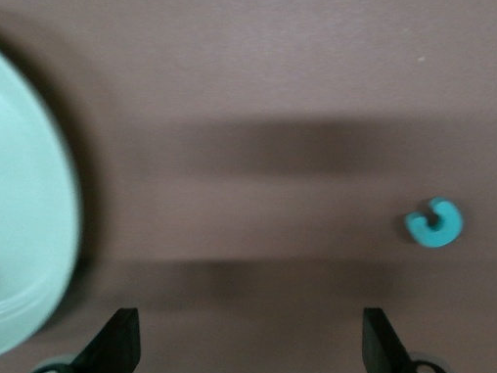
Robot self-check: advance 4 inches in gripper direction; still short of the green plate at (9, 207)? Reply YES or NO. NO
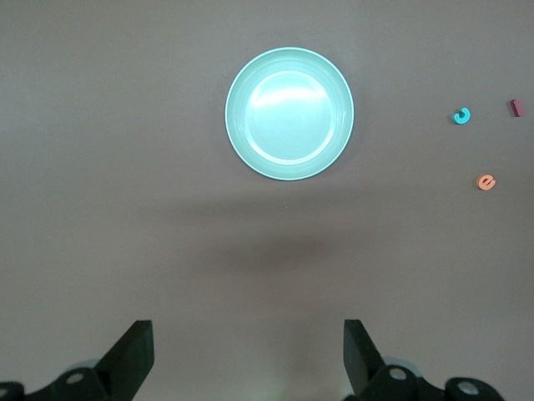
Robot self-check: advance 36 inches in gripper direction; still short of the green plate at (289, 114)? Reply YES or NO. NO
